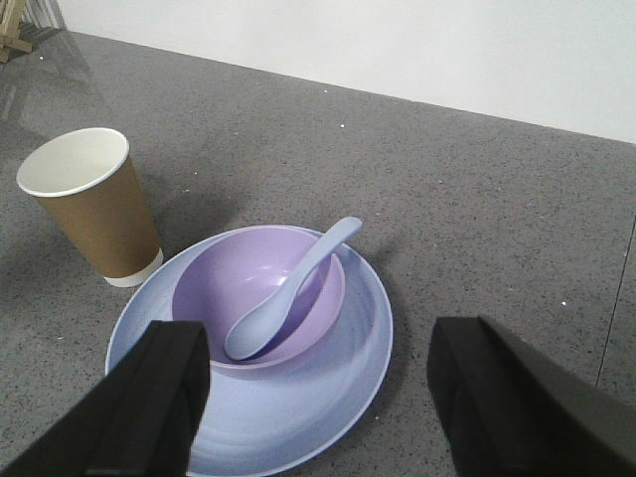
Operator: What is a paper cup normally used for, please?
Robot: Holding drinks
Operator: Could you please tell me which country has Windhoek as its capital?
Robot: Windhoek is the capital of Namibia.
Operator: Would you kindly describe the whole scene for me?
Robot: A few pieces of tableware sit on a dark grey speckled surface, with a white area behind it. A pale blue plate holds a lavender bowl with a light blue spoon in it, and a brown paper cup stands nearby. Two dark gripper fingers reach in from the bottom of the view.
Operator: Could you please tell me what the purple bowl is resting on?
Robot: A pale blue plate
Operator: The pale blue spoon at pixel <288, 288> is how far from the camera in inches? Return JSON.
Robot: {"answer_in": 15.8}
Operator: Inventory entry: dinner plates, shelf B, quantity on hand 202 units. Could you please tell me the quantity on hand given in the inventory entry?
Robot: The quantity on hand is 202 units.
